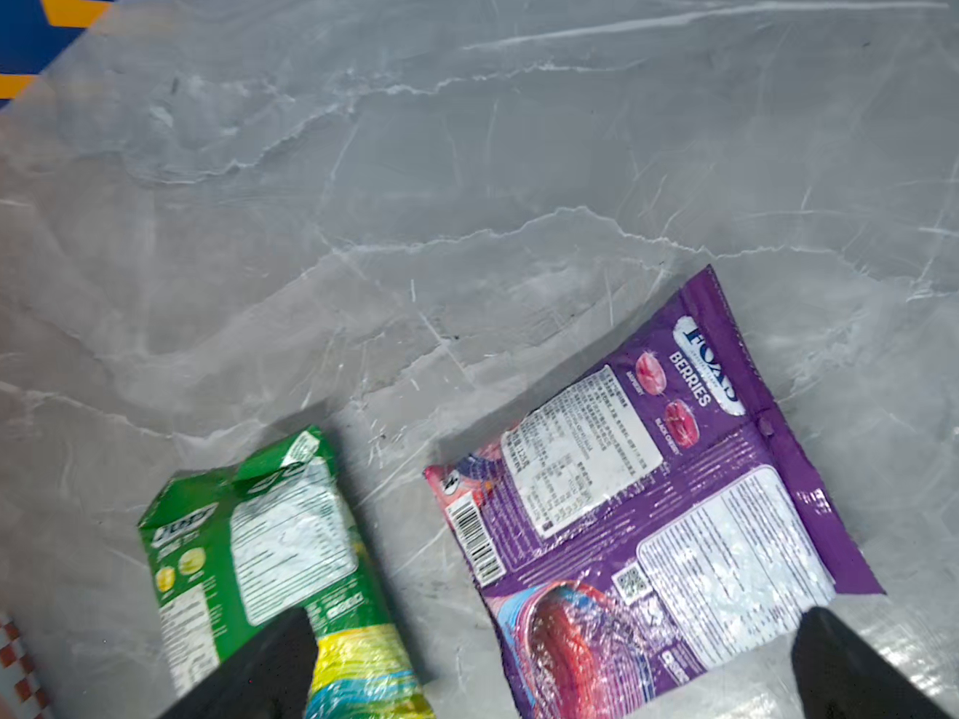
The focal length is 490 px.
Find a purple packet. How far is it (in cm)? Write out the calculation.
Position in the image: (648, 512)
Edges: (483, 599), (791, 431)
Span in the image = √((791 − 483)² + (599 − 431)²) = 351 px
Actual span ≈ 14.6 cm
Depth = focal length × actual span ÷ span in the image = 490 × 14.6 ÷ 351 = 20.4 cm
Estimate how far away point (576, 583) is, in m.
0.202
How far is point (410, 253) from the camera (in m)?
0.269
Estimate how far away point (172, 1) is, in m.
0.329
